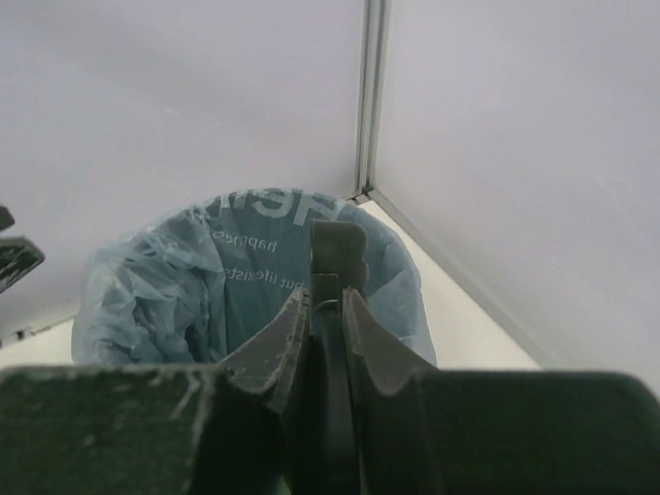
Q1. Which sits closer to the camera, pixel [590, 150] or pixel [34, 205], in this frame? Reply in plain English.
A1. Of pixel [590, 150] and pixel [34, 205], the shallower in depth is pixel [590, 150].

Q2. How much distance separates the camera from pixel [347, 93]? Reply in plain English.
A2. The picture puts pixel [347, 93] at a depth of 69.4 centimetres.

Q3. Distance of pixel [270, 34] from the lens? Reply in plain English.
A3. The depth of pixel [270, 34] is 56.1 centimetres.

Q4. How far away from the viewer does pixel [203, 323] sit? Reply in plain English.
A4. Pixel [203, 323] sits 39.1 centimetres from the camera.

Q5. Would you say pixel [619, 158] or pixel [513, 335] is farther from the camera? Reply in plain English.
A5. Of pixel [619, 158] and pixel [513, 335], the one farther from the camera is pixel [513, 335].

